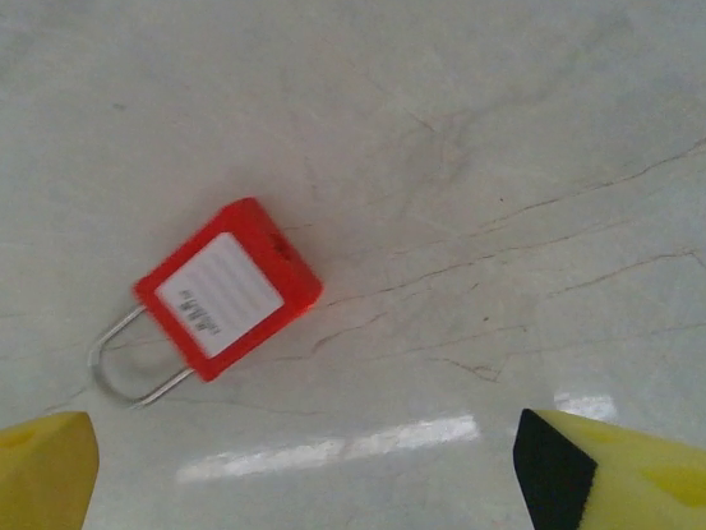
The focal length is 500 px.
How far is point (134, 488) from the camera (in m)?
0.20
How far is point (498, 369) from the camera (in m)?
0.15
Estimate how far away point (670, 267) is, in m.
0.14
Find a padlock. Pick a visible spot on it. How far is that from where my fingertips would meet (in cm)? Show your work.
Where the fingertips would meet: at (305, 437), depth ≈ 9.3 cm
Padlock: at (236, 284), depth ≈ 14.7 cm
Ahead = object depth − fingertip depth = 14.7 − 9.3 = 5.4 cm
Right of the fingertips ≈ -1.9 cm
Down from the fingertips ≈ -2.5 cm
Total distance = √(ahead² + right² + down²) = √(5.4² + (-1.9)² + (-2.5)²) = 6.2 cm
